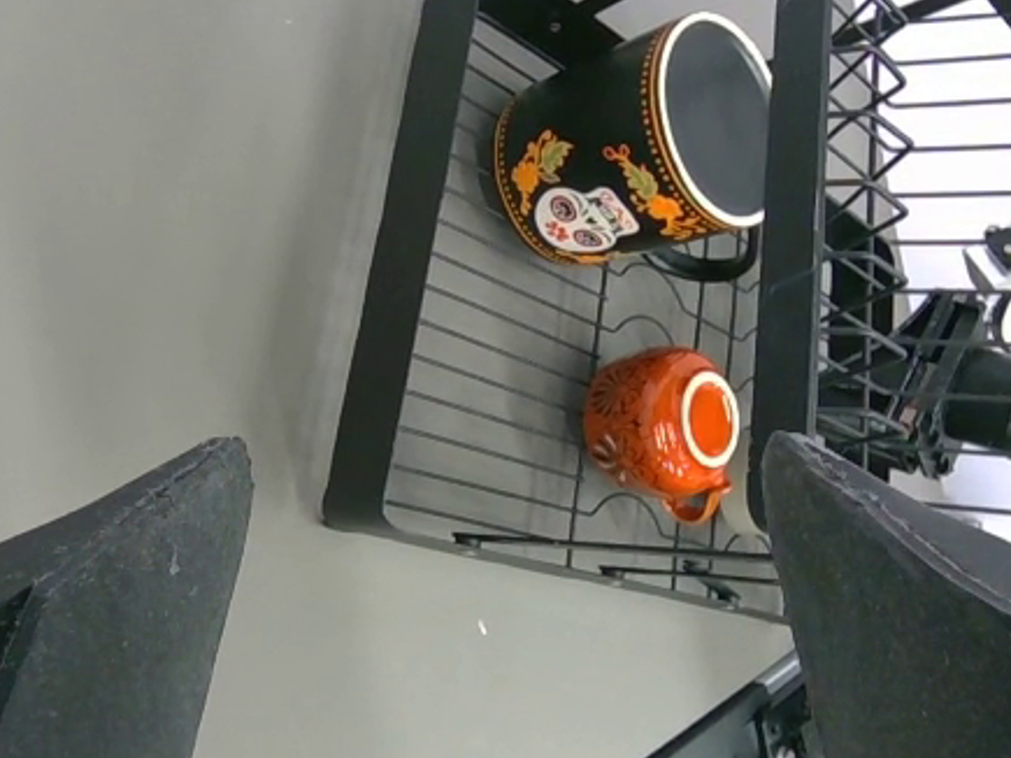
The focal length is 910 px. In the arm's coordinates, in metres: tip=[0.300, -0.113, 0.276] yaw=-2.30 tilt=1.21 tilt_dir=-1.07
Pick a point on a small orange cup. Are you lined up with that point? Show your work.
Small orange cup: at (658, 410)
Spot straight below the gripper: (62, 503)
Error right in the image ≈ 0.263 m
Error up in the image ≈ 0.051 m
Image right, in the arm's axes = (cos(yaw), sin(yaw)) = (cos(-2.30), sin(-2.30)) = (-0.666, -0.746)
Image up, in the arm's axes = (-sin(yaw), cos(yaw)) = (0.746, -0.666)
Move = error right × image right + error up × image up = 0.263 × (-0.666, -0.746) + 0.051 × (0.746, -0.666) = (-0.137, -0.230) m
Goal = tip + move = (0.300, -0.113) + (-0.137, -0.230) = (0.163, -0.343) m
Length of the move = √((-0.137)² + (-0.230)²) = 0.268 m
Lined up (within 0.02 m)? 0.268 ≥ 0.02, so no
